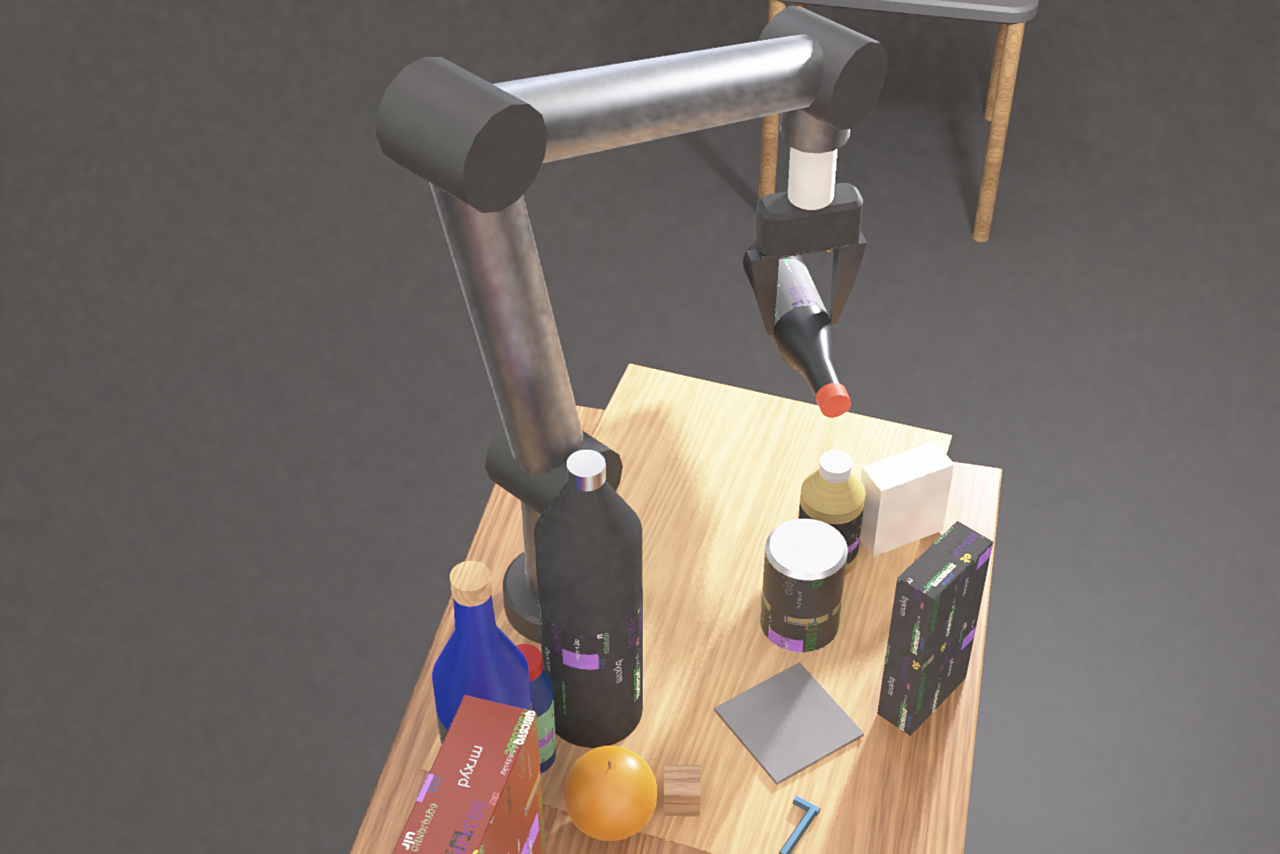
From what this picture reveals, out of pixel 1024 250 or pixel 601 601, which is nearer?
pixel 601 601

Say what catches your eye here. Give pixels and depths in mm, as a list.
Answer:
- bottle (591, 606): 1422 mm

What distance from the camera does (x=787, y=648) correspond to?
1626mm

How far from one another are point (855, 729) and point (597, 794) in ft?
0.850

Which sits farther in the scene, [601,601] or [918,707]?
[918,707]

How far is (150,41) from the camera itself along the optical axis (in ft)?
11.659

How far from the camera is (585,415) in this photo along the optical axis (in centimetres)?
186.7

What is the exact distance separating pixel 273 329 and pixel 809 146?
5.017 ft

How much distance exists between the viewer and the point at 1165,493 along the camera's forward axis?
2.629 metres

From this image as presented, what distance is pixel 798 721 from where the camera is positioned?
1.569m

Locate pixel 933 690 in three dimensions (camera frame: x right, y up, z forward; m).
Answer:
(0.259, -0.232, 1.552)

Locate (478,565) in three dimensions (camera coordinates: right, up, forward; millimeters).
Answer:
(-120, -103, 1308)

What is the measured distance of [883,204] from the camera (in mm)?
3151

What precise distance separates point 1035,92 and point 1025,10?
0.675 m

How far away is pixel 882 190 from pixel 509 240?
1.986 metres

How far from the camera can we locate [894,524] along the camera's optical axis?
1.698 m

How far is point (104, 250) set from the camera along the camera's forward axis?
120.47 inches

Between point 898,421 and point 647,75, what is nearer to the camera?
point 647,75
